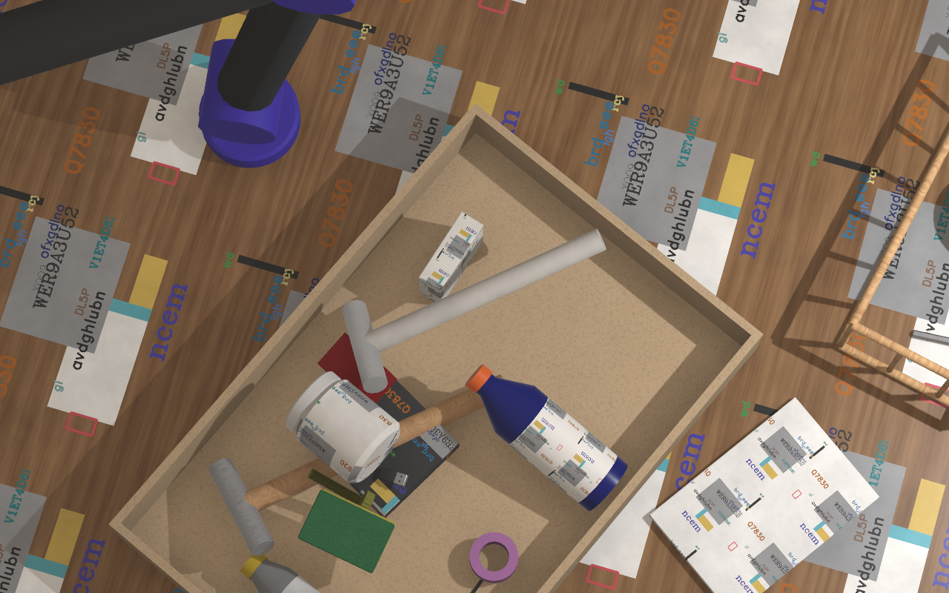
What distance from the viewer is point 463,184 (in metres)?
3.296

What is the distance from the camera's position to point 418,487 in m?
3.220

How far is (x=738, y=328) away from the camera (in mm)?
3200

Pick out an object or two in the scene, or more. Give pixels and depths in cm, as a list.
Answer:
- bottle [549, 438]: 314.9 cm
- hammer [299, 480]: 317.4 cm

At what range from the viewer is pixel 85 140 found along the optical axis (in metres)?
3.309

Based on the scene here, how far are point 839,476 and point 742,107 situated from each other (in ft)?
1.402

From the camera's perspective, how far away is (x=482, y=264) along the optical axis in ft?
10.747

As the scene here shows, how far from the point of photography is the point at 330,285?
320.7 cm

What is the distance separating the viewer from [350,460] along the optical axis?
3107 mm

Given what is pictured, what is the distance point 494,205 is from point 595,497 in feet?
1.164

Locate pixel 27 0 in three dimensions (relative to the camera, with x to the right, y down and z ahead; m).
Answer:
(-0.500, -0.331, 3.345)

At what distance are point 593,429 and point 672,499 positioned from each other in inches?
4.48

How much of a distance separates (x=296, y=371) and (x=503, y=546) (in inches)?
11.65

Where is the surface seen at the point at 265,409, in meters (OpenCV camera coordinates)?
(-0.227, 0.122, 3.239)

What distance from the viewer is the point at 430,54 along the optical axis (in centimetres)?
333.2
